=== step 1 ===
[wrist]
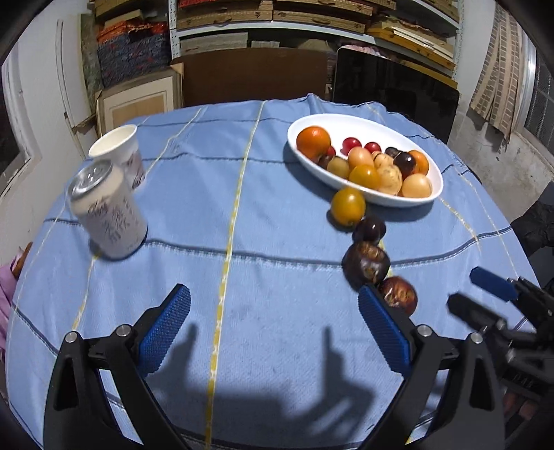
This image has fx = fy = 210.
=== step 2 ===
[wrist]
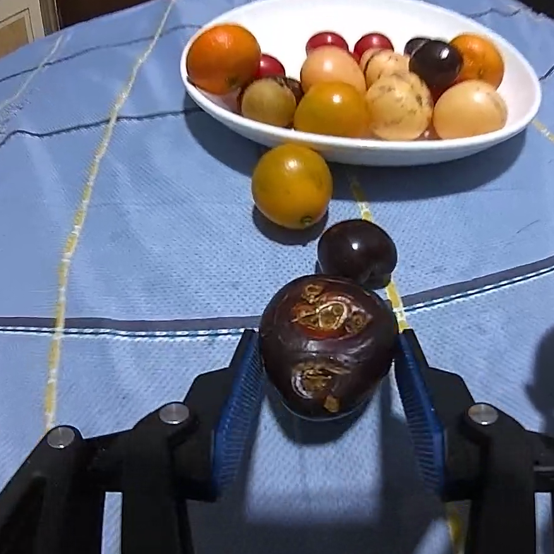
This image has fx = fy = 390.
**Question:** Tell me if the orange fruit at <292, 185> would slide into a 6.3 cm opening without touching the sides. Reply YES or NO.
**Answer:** YES

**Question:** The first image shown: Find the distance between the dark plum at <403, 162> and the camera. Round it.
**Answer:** approx. 23 cm

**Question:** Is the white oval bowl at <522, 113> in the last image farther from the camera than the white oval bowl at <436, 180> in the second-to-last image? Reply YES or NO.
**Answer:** NO

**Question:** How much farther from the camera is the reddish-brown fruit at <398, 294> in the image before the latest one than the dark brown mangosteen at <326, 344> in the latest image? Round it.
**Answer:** 4 cm

